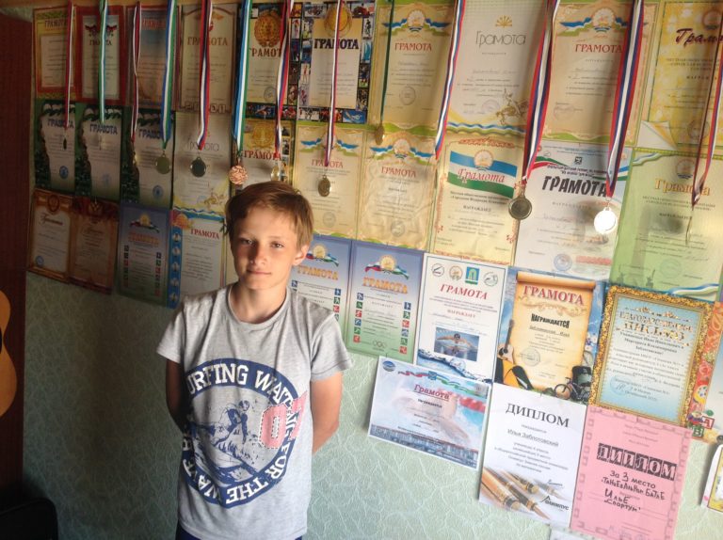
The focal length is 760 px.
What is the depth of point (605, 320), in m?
1.643
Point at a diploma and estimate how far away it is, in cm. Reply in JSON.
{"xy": [649, 353], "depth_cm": 161.3}
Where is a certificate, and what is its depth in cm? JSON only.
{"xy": [532, 454], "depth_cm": 174.6}
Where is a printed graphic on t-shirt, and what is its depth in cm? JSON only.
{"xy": [239, 430], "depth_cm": 167.0}
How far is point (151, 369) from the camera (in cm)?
230.9
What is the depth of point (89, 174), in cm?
232.2
